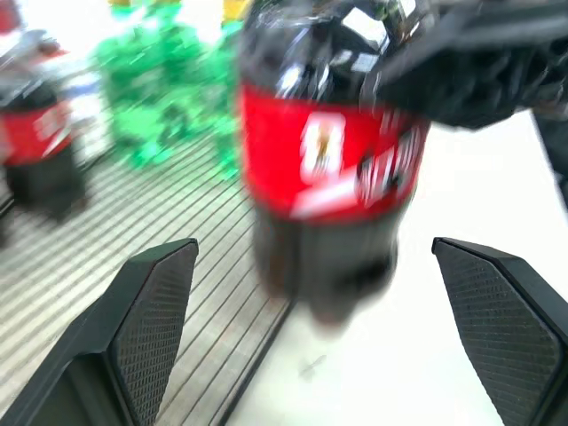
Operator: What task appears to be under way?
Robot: Picking up or moving drink bottles
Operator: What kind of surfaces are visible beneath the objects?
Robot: There is a ridged grey surface, like a conveyor belt, next to a plain white one.
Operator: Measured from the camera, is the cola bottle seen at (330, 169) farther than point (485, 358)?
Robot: yes
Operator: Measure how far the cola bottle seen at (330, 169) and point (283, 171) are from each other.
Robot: approximately 15 millimetres
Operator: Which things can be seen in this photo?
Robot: There are dark bottles with red labels, green bottles, a dark gripper and a ridged grey surface.
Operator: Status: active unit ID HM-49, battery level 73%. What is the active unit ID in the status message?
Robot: The active unit ID is HM-49.
